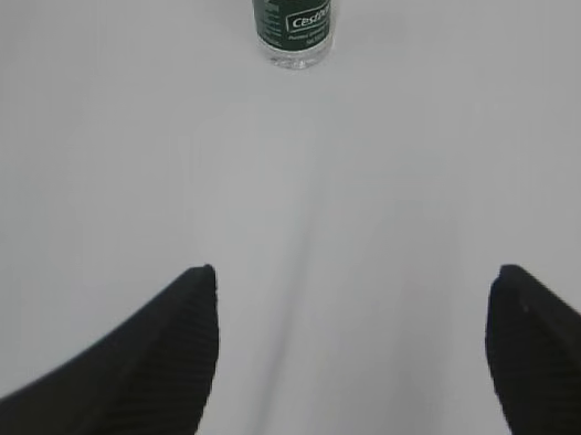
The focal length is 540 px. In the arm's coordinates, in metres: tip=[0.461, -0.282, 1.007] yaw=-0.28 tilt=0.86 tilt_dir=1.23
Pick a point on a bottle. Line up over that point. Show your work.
Bottle: at (289, 7)
Where the gripper would land: (319, 371)
Offset right in the image ~ -0.024 m
Offset up in the image ~ 0.241 m
Image right, in the arm's axes = (cos(yaw), sin(yaw)) = (cos(-0.28), sin(-0.28)) = (0.961, -0.276)
Image up, in the arm's axes = (-sin(yaw), cos(yaw)) = (0.276, 0.961)
Move = offset right * image right + offset up * image up = -0.024 * (0.961, -0.276) + 0.241 * (0.276, 0.961) = (0.043, 0.238) m
Target = tip + move = (0.461, -0.282) + (0.043, 0.238) = (0.504, -0.044) m
Length of the move = sqrt(0.043**2 + 0.238**2) = 0.242 m
Lined up before moving (within 0.02 m)? 0.242 >= 0.02, so no
